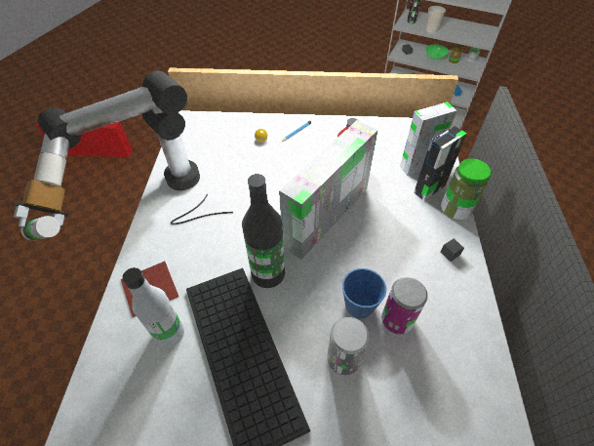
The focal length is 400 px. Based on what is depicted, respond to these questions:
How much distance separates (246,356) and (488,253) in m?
0.79

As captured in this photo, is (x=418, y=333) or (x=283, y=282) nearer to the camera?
(x=418, y=333)

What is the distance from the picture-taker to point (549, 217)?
0.88 meters

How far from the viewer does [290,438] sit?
690mm

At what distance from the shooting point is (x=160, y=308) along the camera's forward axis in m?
0.70

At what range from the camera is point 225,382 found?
745mm

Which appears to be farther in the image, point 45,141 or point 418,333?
point 45,141

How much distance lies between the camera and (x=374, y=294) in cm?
84.2

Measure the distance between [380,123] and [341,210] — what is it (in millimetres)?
389

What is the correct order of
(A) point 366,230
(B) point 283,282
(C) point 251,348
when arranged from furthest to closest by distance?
(A) point 366,230
(B) point 283,282
(C) point 251,348

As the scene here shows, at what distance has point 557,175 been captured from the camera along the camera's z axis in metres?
2.35

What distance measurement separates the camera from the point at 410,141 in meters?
1.02

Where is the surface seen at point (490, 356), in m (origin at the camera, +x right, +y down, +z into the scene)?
(0.376, 0.260, 0.787)

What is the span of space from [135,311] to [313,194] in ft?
1.27

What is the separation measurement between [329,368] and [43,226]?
644 mm

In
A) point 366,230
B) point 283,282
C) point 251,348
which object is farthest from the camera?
point 366,230

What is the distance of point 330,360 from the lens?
2.468 feet

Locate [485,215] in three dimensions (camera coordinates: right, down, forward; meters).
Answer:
(0.563, -0.023, 1.205)

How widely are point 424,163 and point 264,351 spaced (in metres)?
0.56

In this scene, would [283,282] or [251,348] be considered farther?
[283,282]

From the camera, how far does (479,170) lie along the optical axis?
898 millimetres

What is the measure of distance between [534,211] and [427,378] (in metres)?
0.47

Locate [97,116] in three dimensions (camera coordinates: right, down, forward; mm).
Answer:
(-442, -235, 888)
